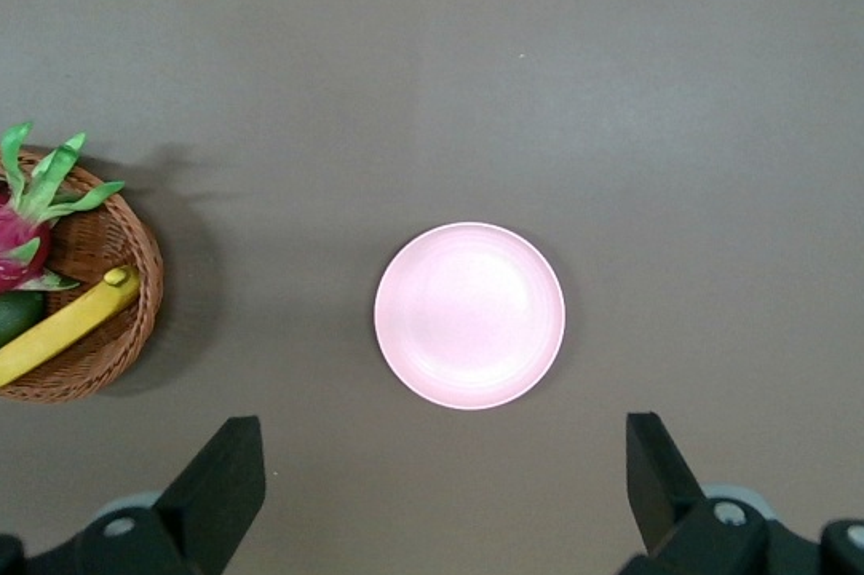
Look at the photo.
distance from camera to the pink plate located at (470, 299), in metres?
0.654 m

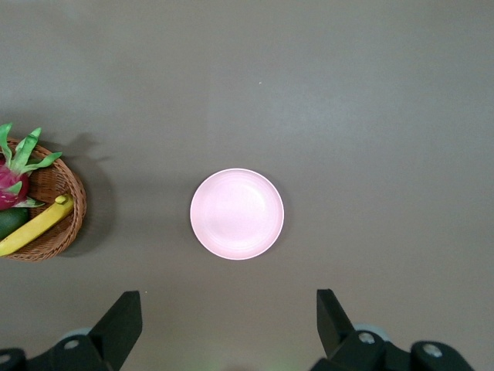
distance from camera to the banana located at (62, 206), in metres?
0.596 m

